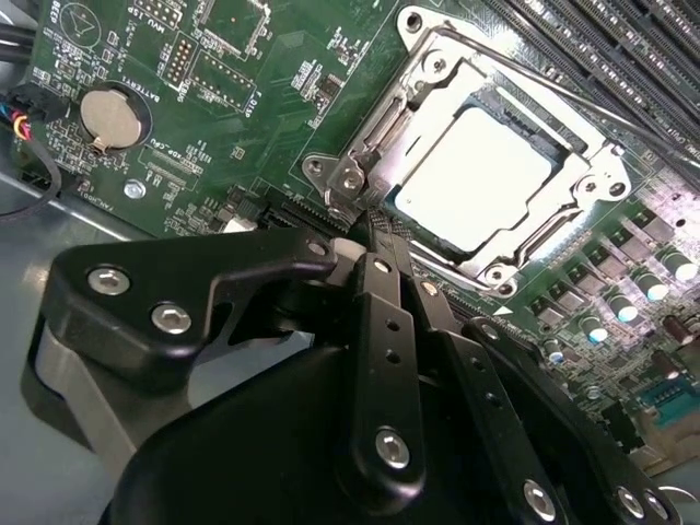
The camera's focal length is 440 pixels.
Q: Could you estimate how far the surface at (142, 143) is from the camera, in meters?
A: 0.154 m
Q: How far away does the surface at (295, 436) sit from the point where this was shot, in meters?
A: 0.066 m
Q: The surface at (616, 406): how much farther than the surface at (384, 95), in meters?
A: 0.080 m
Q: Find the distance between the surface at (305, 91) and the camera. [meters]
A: 0.142 m
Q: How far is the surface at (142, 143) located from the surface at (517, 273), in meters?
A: 0.152 m
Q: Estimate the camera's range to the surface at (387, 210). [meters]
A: 0.158 m
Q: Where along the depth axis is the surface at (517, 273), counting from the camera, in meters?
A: 0.178 m
